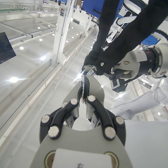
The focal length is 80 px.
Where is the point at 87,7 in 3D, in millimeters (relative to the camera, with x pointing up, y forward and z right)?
(845, 775, 44)

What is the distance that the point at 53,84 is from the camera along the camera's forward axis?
4.41m

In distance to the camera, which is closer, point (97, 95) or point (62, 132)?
point (62, 132)

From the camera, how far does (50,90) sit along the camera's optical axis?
13.677ft

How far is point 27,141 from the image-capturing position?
8.825ft

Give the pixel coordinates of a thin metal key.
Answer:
(83, 78)

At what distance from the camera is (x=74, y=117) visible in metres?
0.09

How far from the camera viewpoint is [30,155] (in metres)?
2.47

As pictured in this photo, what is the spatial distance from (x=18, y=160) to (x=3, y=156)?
0.55 m

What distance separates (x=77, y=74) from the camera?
4.95m

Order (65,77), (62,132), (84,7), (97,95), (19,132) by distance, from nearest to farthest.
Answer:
(62,132)
(97,95)
(84,7)
(19,132)
(65,77)

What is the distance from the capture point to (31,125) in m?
3.00

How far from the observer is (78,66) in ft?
17.21

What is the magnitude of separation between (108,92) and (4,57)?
5.07 meters

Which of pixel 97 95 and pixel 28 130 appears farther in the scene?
pixel 28 130

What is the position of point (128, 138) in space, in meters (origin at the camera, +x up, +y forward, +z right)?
(-0.223, 0.319, 0.185)

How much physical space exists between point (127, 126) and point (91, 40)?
7.36m

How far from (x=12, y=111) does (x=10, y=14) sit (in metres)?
5.27
